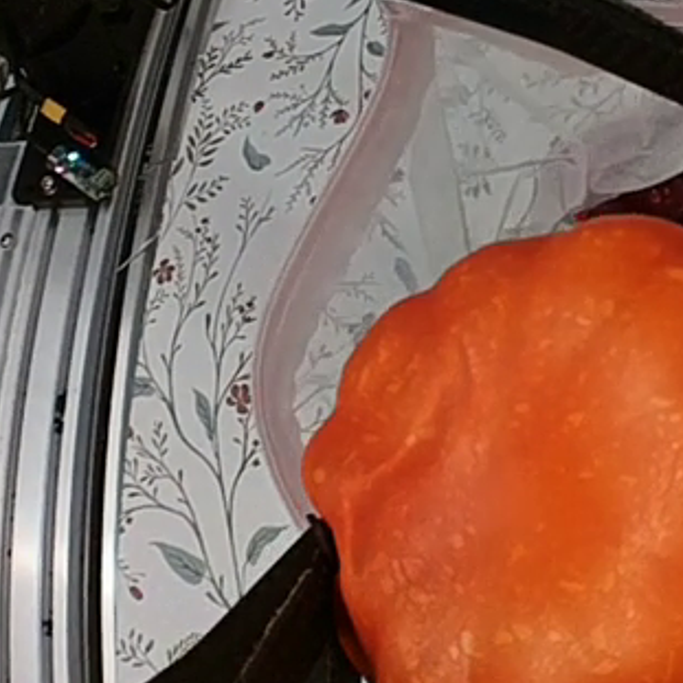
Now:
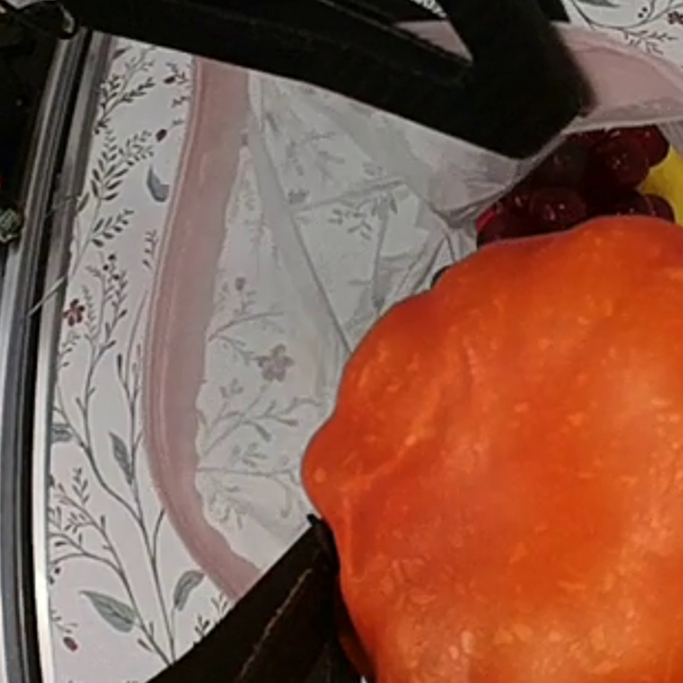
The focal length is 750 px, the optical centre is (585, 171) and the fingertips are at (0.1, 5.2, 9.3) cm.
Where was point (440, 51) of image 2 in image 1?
[662, 25]
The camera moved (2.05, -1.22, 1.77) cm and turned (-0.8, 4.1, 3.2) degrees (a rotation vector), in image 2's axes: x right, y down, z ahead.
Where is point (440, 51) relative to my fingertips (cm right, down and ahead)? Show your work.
Same point in image 1: (662, 25)
Lens distortion: small
With the camera's turn undone = (662, 25) rotated by (0.8, -4.1, -3.2) degrees = (600, 12)
Parallax in x = 600 − 440 = 160 px
Pixels from centre = 600 − 585 = 15 px
Depth = (focal length × move right − pixels from centre × move ahead) ÷ parallax = (750 × 2.05 − 15 × 1.77) ÷ 160 = (1537.5 − 26.55) ÷ 160 = 1510.95 ÷ 160 = 9.4 cm
Right of the camera = (x − centre x) × depth ÷ focal length = (440 − 585) × 9.4 ÷ 750 = -1.8 cm
Down from the camera = (y − centre y) × depth ÷ focal length = (51 − 171) × 9.4 ÷ 750 = -1.5 cm
From the fingertips = (right, down, depth) − fingertips = (-1.8, -1.5, 9.4) − (0.1, 5.2, 9.3) = (-1.9, -6.7, 0.1) cm
Would the fingertips close on that exact spot? no
